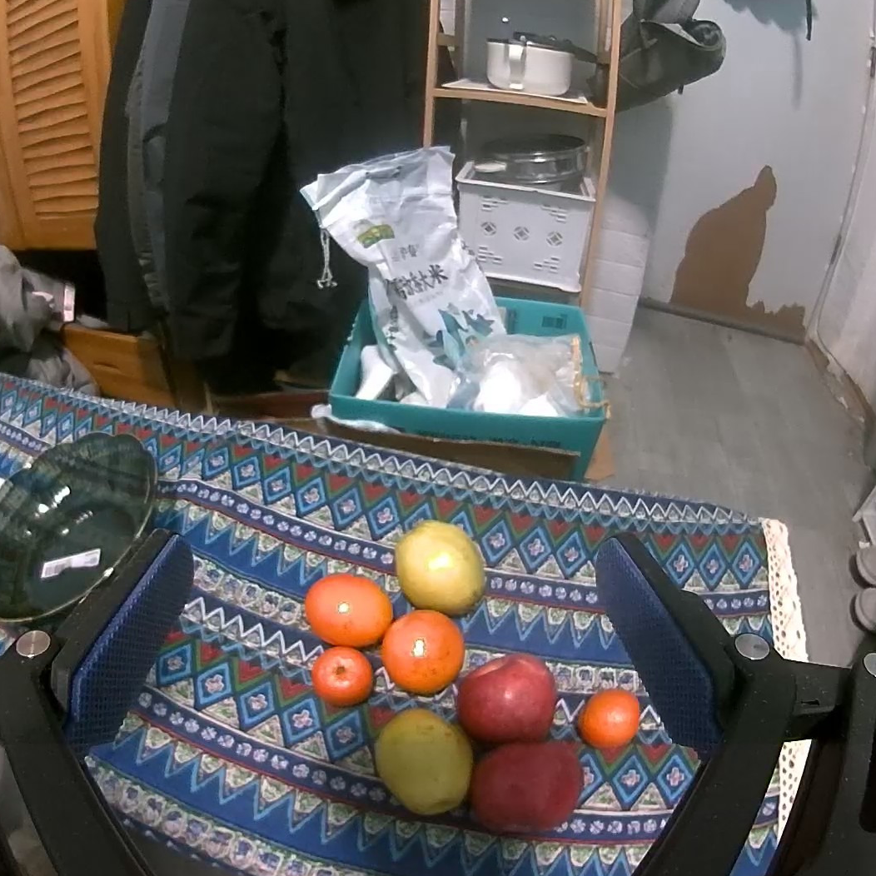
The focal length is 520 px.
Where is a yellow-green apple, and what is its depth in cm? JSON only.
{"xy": [440, 568], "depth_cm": 37.8}
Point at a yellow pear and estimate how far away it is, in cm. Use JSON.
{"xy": [423, 759], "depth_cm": 25.6}
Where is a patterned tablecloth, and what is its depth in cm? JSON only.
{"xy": [269, 491], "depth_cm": 48.7}
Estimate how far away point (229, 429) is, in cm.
54.4
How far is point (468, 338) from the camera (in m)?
0.703
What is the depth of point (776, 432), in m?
1.096
